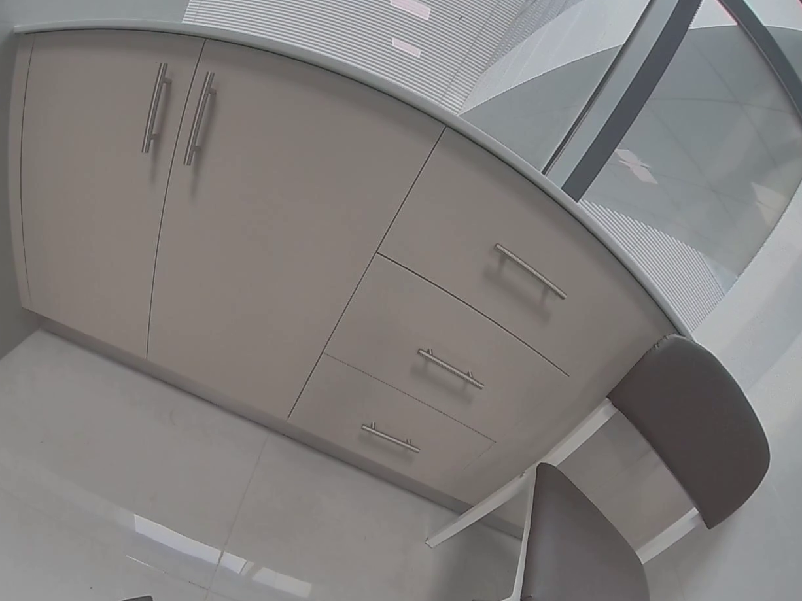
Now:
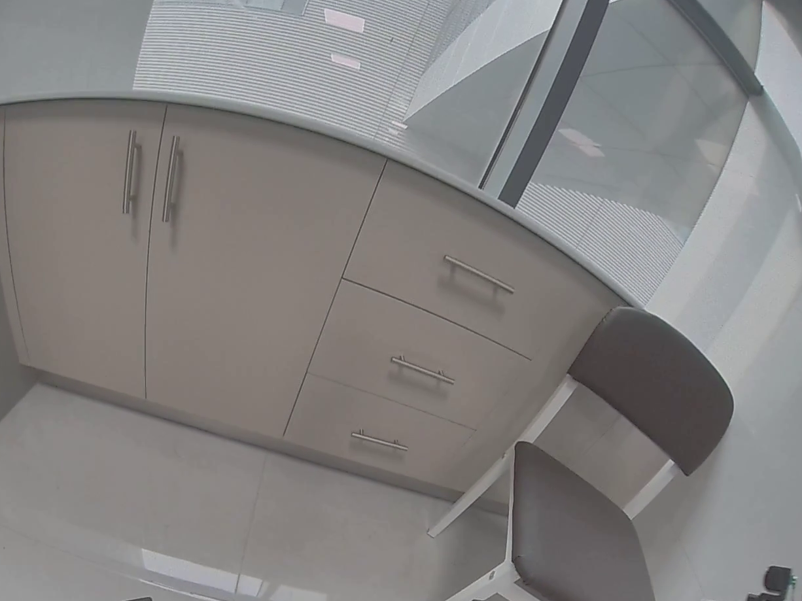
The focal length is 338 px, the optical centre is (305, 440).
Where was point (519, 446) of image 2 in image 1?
[541, 467]
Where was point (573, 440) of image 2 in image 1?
[595, 470]
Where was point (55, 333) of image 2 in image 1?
[60, 277]
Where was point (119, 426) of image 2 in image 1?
[117, 384]
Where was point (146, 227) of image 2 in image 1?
[166, 170]
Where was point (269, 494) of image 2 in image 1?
[265, 477]
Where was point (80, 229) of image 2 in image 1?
[97, 167]
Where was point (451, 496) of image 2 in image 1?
[457, 508]
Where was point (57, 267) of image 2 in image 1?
[69, 206]
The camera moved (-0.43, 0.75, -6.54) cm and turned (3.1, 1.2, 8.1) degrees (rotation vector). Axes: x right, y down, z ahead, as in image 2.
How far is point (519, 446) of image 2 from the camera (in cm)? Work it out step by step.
Same point in image 1: (541, 467)
Lens distortion: too large to triangulate
Depth ≈ 64.1 cm
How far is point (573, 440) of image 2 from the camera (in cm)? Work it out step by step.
Same point in image 1: (595, 470)
Lens distortion: too large to triangulate
Depth ≈ 78.2 cm
